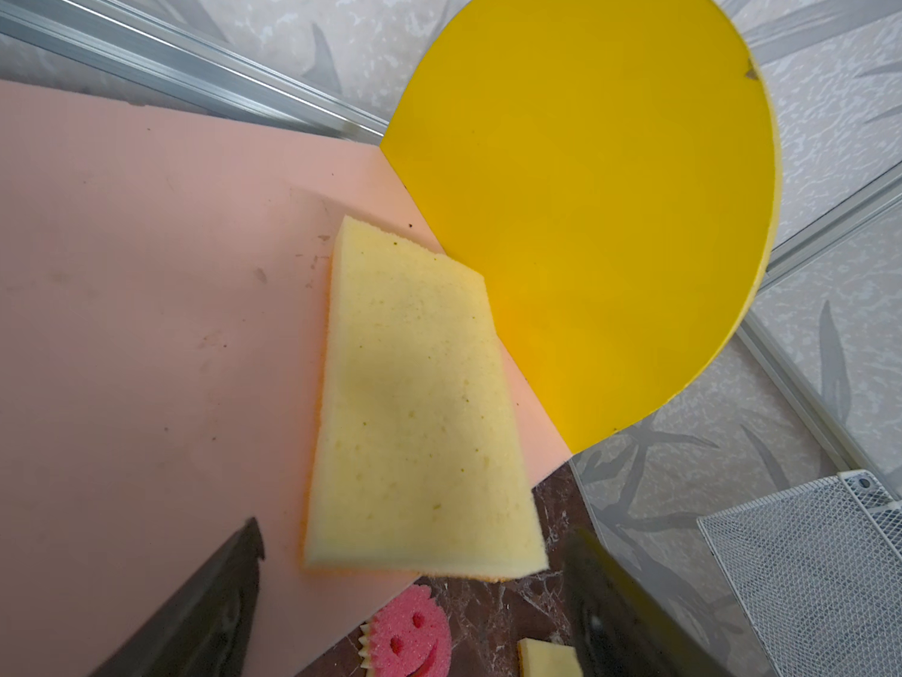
From the camera's point of view, does the pale yellow sponge at (419, 489) need to move closer or farther to get to the round pink smiley-face sponge at (407, 641)? -> farther
In which vertical direction within the image would the gripper move away from the round pink smiley-face sponge at (407, 641)? -> up
in the photo, does the round pink smiley-face sponge at (407, 641) have to go down or up to get to the pale yellow sponge at (419, 489)? -> up
